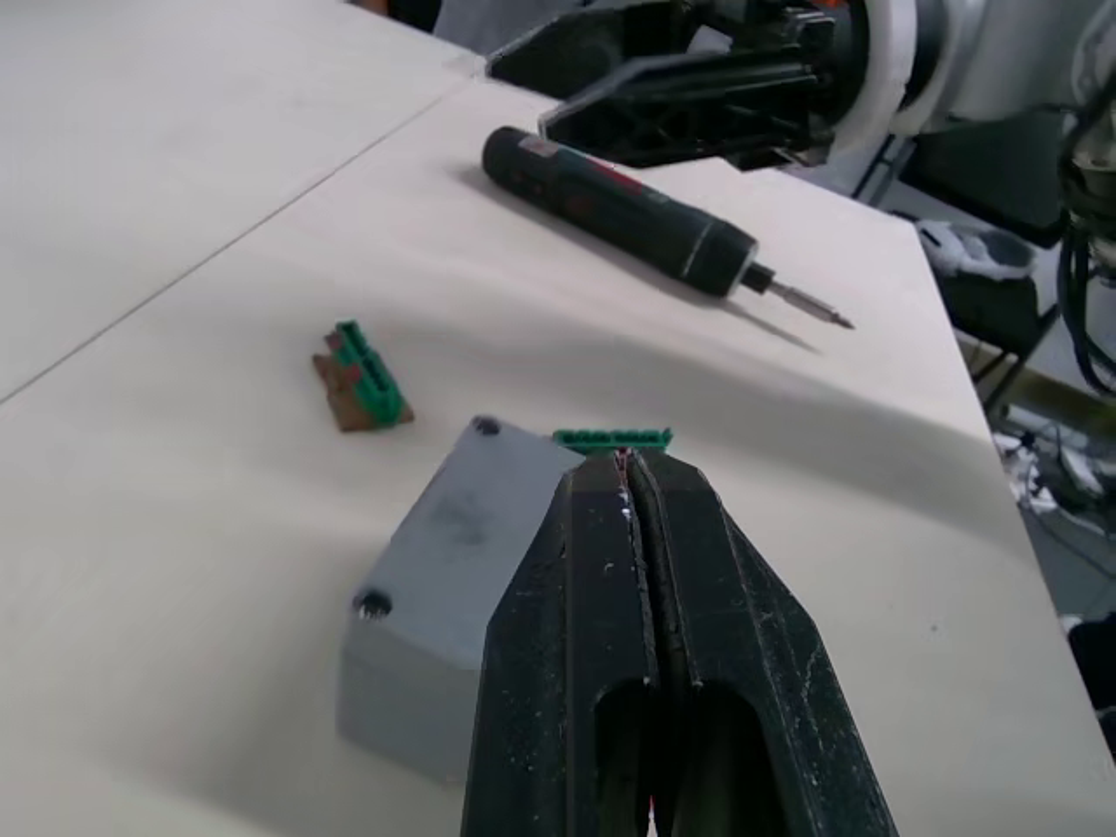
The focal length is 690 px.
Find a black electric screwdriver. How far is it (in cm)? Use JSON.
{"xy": [628, 190], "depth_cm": 37.3}
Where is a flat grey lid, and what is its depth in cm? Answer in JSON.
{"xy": [468, 525], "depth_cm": 15.4}
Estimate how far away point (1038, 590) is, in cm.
27.4
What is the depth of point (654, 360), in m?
0.318
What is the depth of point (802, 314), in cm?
39.6
